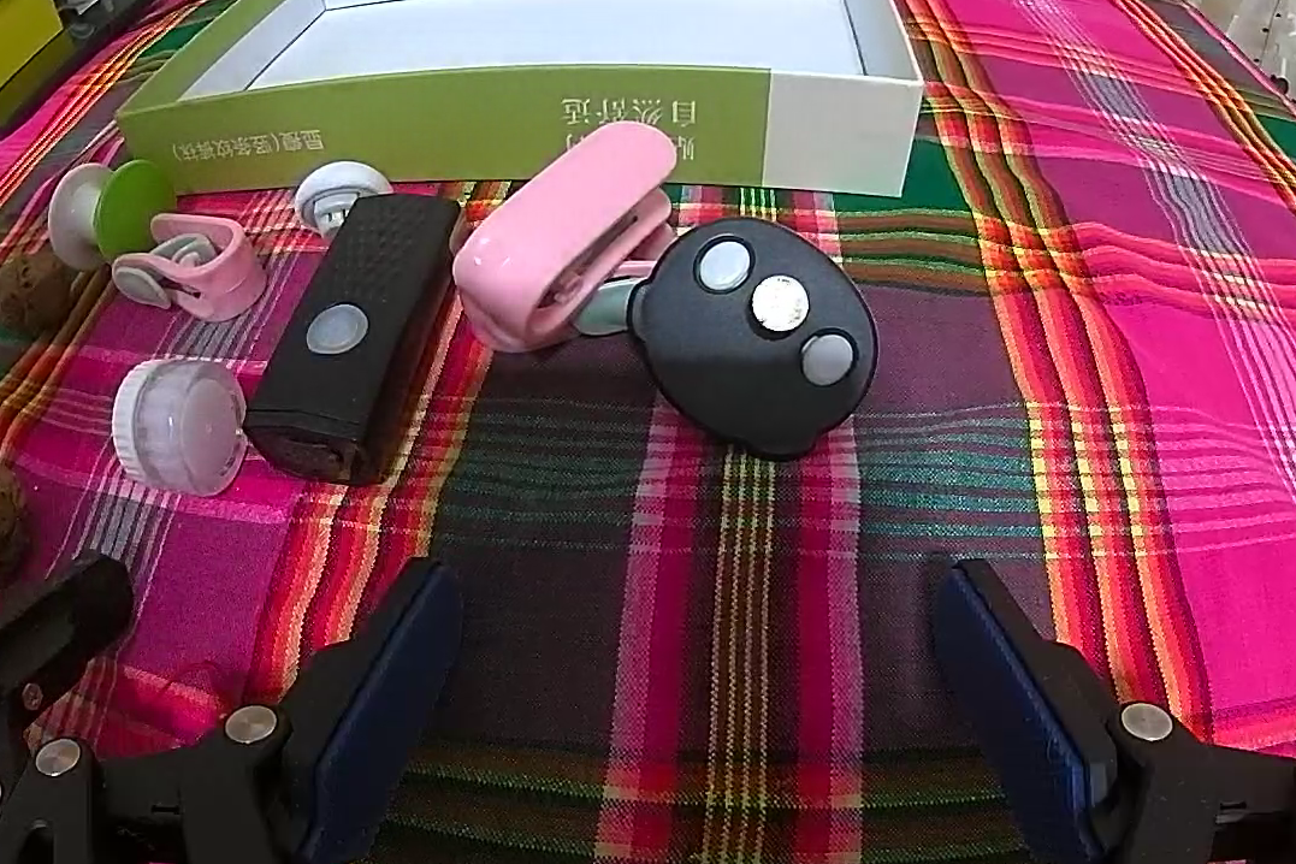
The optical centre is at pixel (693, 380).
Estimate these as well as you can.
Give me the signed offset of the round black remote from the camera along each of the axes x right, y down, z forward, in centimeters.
(1.2, -0.9, 13.7)
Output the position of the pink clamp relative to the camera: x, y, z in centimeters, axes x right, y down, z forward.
(-2.1, -2.0, 12.4)
